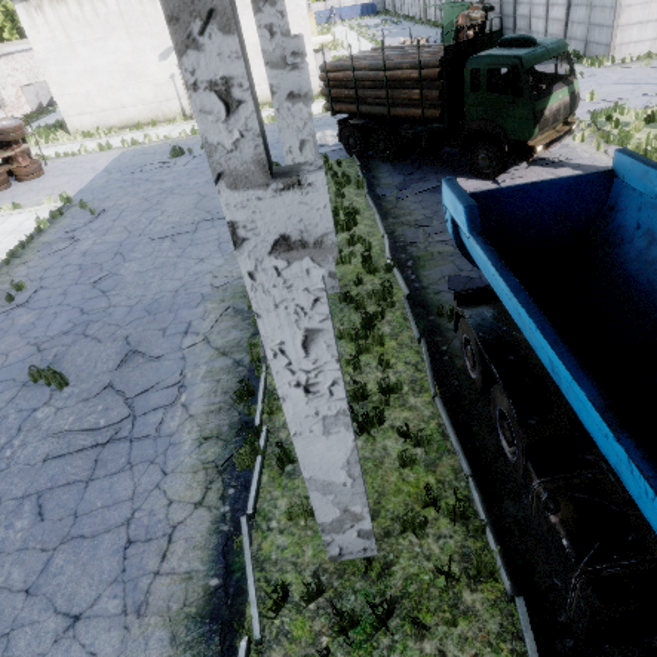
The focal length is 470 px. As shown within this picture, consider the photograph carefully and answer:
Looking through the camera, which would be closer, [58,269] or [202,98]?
[202,98]

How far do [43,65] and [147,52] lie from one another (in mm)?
6272

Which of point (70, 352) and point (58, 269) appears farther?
point (58, 269)

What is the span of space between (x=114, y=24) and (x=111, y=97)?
420cm

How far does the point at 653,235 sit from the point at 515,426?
10.9ft

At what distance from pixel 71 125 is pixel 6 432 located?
2786 cm

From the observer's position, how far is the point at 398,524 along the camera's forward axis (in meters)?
6.10

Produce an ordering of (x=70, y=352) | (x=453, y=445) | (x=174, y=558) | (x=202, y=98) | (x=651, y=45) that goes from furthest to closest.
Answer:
(x=651, y=45), (x=70, y=352), (x=453, y=445), (x=174, y=558), (x=202, y=98)

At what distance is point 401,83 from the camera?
14.9 m

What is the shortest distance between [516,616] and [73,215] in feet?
60.9

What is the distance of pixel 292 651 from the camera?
553 cm

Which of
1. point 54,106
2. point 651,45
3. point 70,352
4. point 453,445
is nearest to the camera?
point 453,445

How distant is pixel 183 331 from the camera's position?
10698mm

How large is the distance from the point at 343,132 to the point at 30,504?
1569 cm

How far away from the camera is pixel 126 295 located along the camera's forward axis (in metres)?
12.4

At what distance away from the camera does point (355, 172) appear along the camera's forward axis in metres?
17.1

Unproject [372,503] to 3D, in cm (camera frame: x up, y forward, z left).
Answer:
(-232, 668, -62)

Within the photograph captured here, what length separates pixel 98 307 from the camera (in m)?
12.2

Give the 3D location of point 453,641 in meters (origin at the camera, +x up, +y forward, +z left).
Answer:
(-3.24, 5.31, -1.32)

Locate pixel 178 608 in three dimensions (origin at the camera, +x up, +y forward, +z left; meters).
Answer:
(-3.23, 6.02, 1.73)

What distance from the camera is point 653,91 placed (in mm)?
19597

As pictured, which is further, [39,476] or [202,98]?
[39,476]

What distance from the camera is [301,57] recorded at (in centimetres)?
1392
